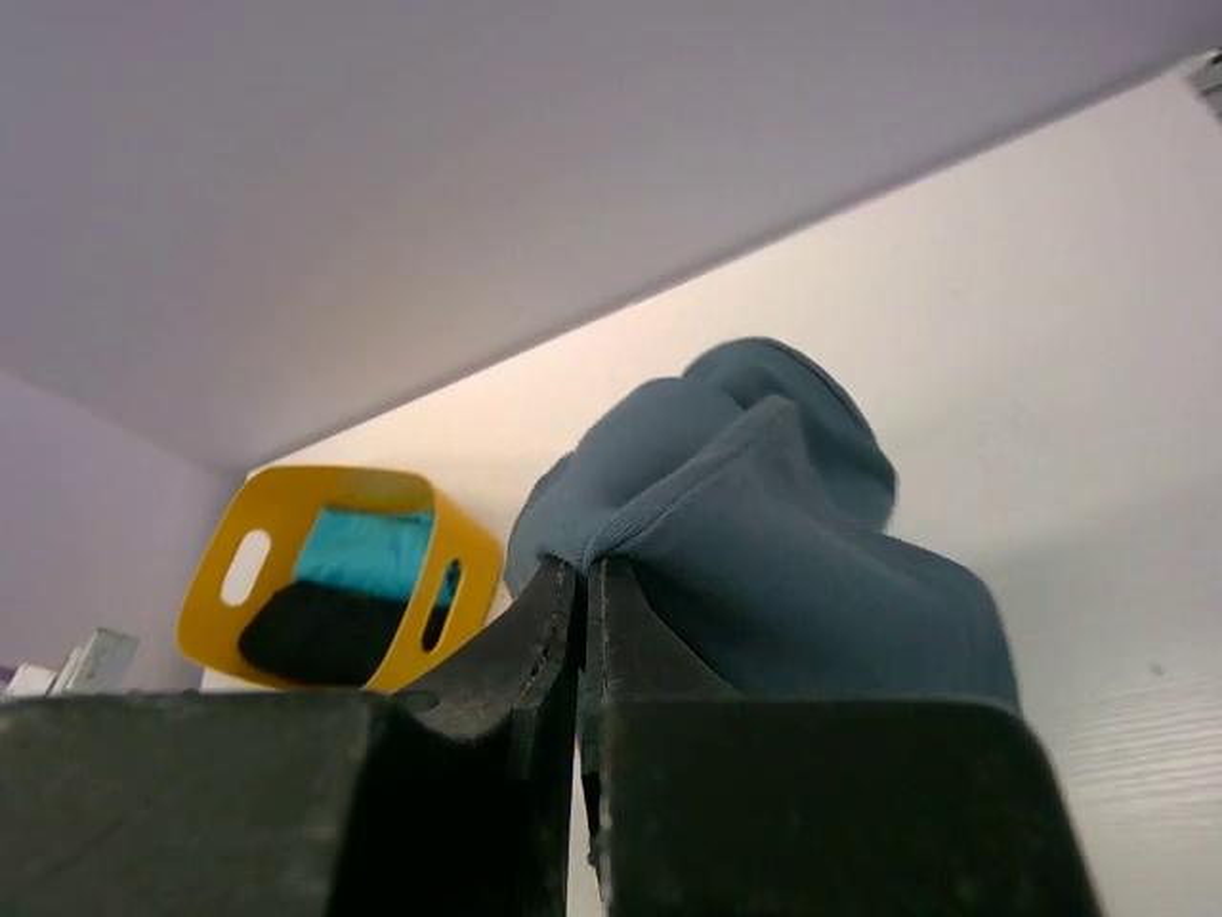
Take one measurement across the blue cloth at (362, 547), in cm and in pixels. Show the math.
Physical span ≈ 7.9 cm
Edges: (354, 590), (369, 515)
Span in the image = √((369 − 354)² + (590 − 515)²) = 76 px
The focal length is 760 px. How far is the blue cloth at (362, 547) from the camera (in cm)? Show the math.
Distance = focal length × physical span / span in the image = 760 × 7.9 / 76 = 79.0 cm
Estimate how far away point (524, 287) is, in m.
0.788
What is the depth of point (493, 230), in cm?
72.4
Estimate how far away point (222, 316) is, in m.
0.792
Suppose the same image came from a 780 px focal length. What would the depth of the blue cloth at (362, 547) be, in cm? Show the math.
Distance = focal length × physical span / span in the image = 780 × 7.9 / 76 = 81.1 cm
